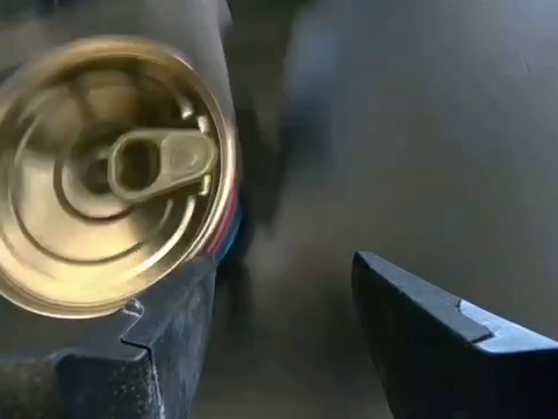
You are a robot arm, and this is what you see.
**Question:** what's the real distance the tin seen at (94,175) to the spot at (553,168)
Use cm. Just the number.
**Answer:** 16.6

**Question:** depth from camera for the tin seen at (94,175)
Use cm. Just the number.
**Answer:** 12.8

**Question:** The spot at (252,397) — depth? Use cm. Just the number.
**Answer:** 13.2

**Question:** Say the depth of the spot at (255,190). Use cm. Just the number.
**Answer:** 14.9

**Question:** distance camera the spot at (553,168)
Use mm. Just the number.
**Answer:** 144

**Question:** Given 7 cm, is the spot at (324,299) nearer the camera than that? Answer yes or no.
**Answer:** no

